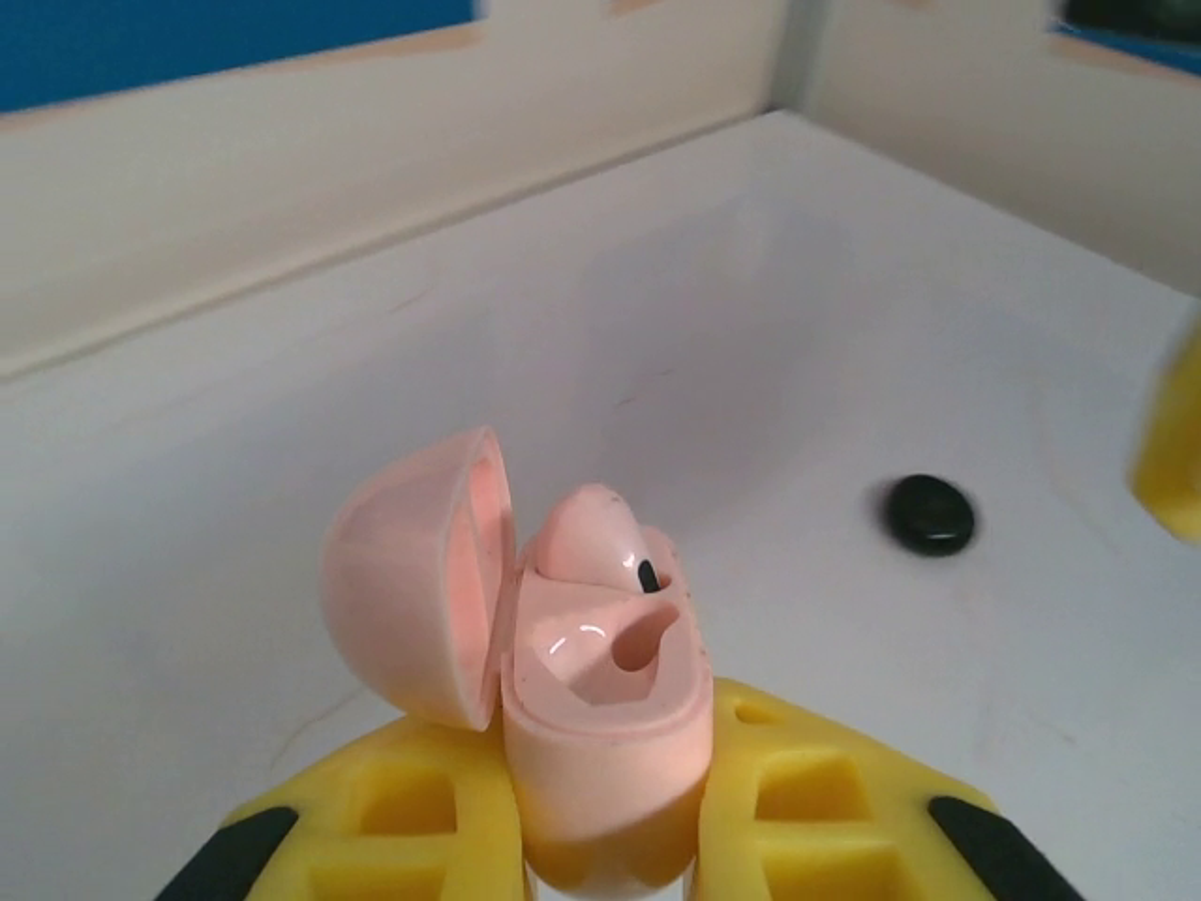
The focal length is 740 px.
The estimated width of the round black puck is 1.9 inches.
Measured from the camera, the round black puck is 15.0 inches away.
